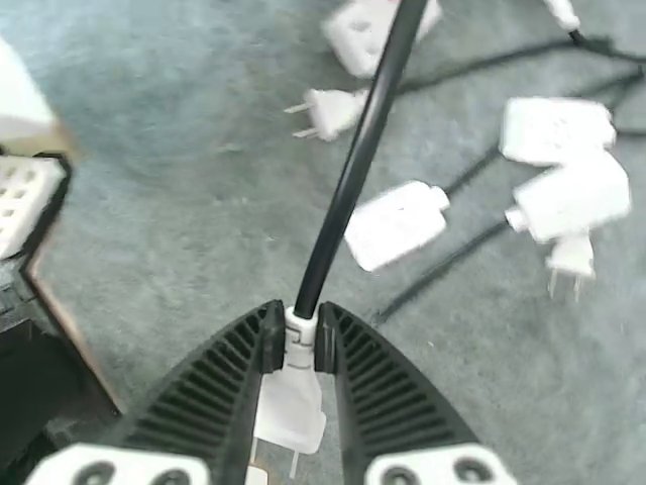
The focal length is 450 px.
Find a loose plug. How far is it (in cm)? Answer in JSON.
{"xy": [329, 114], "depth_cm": 22.6}
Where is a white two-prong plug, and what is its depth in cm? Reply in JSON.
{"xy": [292, 409], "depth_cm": 13.5}
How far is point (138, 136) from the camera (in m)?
0.232
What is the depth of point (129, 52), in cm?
22.6
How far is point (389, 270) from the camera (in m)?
0.257
